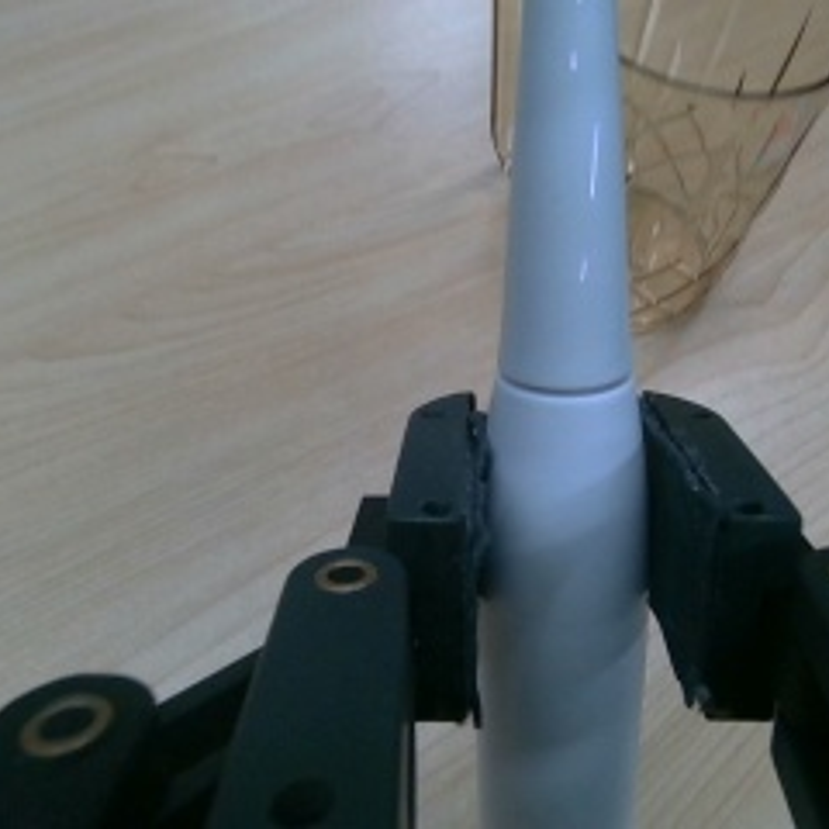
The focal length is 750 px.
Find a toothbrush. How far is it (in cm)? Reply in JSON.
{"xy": [564, 613], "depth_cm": 9.3}
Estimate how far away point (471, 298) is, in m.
0.261
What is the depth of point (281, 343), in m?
0.247
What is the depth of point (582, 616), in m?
0.093
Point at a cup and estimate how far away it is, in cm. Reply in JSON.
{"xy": [737, 63], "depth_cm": 22.3}
